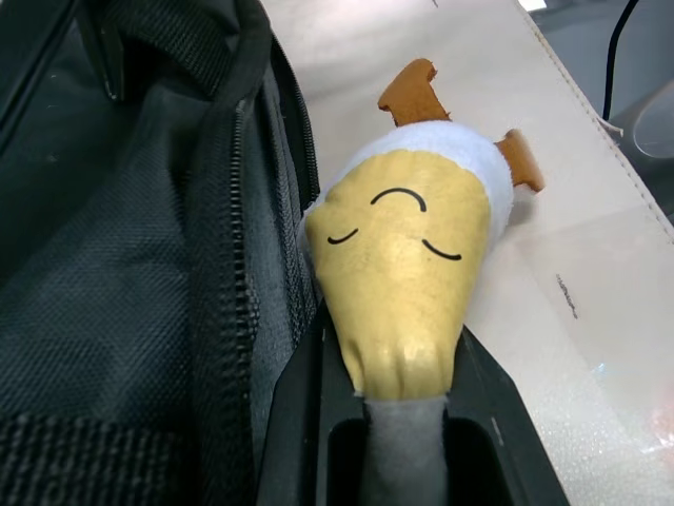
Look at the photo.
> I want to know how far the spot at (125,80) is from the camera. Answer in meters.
approximately 0.143 meters
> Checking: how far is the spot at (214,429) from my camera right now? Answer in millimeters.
approximately 69 millimeters
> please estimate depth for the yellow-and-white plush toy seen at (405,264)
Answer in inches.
approximately 2.7 inches
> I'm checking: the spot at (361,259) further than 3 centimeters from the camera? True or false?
true
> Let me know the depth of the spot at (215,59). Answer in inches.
approximately 5.3 inches
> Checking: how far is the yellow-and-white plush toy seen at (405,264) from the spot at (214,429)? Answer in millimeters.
approximately 42 millimeters
